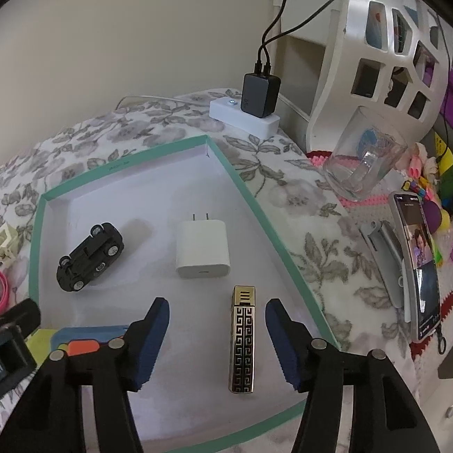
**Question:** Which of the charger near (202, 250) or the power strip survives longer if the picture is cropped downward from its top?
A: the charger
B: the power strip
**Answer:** A

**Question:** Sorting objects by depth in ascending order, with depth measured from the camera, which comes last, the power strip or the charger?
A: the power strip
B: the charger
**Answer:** A

